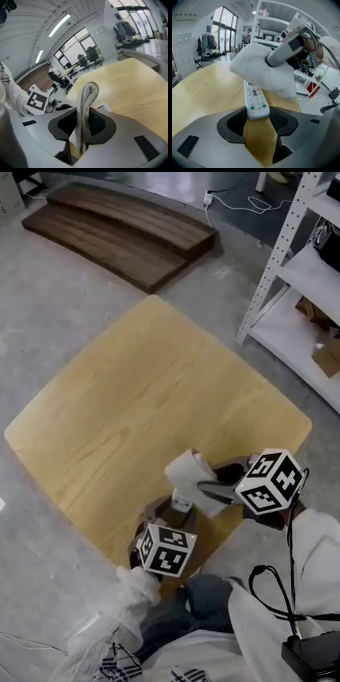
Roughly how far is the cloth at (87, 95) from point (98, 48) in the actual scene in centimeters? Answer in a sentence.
distance from the cloth at (87, 95) to point (98, 48) is roughly 311.2 centimetres
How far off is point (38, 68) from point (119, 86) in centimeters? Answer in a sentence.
The segment joining point (119, 86) and point (38, 68) has a length of 515.1 centimetres.
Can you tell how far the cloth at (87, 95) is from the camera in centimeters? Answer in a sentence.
The cloth at (87, 95) appears at a camera distance of 9.8 centimetres.
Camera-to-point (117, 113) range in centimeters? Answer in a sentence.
The z-distance from the camera to point (117, 113) is 12.8 centimetres.
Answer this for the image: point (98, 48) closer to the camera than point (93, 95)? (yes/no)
No.
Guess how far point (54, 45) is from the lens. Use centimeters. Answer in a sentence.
The distance from the camera to point (54, 45) comes out to 296.7 centimetres.
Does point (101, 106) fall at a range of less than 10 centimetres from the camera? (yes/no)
No.
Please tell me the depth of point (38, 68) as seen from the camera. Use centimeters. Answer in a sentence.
The distance from the camera to point (38, 68) is 319.4 centimetres.
